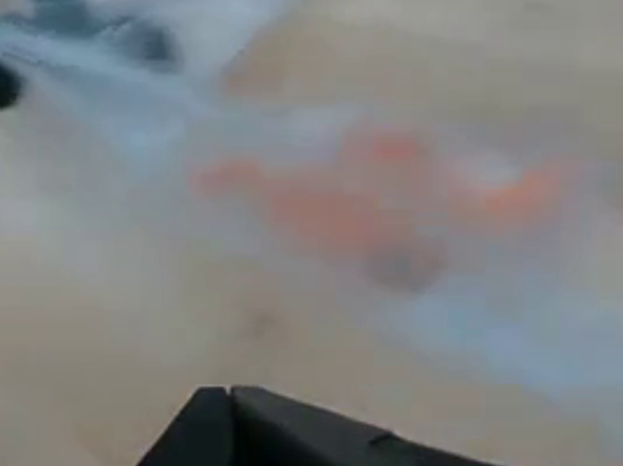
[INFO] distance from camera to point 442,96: 252mm
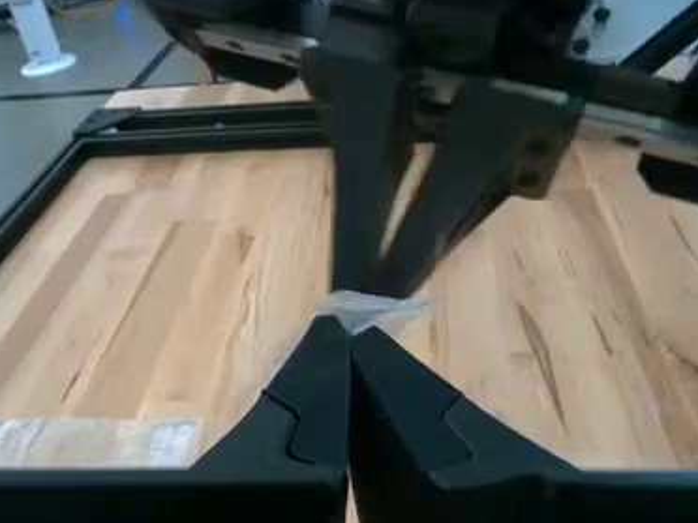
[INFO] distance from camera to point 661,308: 405mm
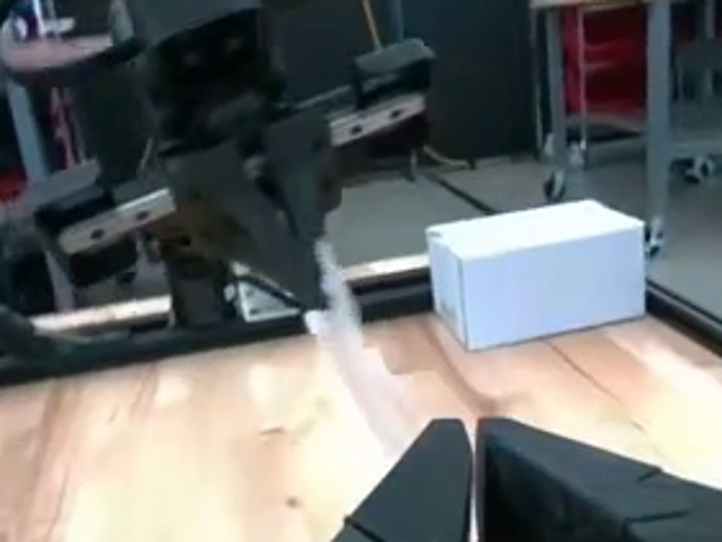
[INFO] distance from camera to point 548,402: 553mm
